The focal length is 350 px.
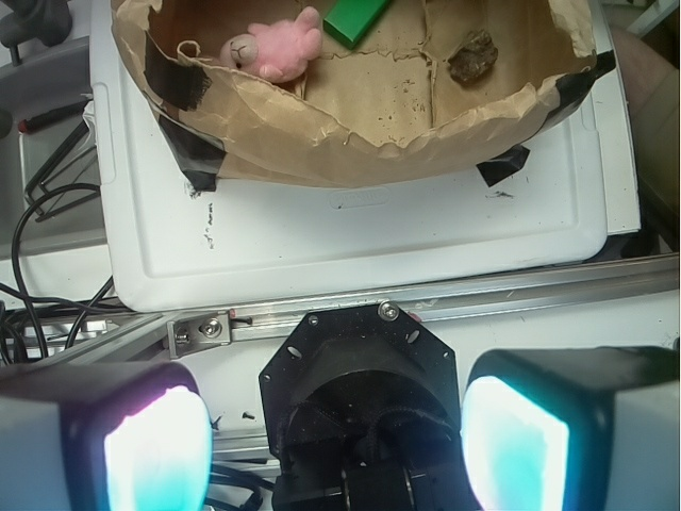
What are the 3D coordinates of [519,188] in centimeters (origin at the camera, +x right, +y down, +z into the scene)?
(16.4, -6.0, 28.7)

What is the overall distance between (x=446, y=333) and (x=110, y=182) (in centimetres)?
30.2

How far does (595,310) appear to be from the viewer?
0.930 feet

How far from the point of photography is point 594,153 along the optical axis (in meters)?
0.286

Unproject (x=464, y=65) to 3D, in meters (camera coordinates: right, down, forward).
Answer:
(0.117, -0.162, 0.283)

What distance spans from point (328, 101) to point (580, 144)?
0.219 m

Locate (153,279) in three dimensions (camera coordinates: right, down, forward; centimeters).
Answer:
(-13.7, 1.5, 28.1)

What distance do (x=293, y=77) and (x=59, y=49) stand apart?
0.799ft

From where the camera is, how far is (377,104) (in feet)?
0.948

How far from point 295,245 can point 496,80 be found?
219mm

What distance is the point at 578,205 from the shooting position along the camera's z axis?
284 mm

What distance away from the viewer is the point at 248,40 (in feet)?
0.844

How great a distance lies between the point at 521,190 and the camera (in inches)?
11.29

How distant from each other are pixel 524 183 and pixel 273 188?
208 millimetres

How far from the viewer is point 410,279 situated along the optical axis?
280mm

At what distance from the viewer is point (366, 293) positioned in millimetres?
282

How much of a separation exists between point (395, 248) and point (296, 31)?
181 mm

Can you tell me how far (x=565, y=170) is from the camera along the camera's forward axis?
0.288 metres
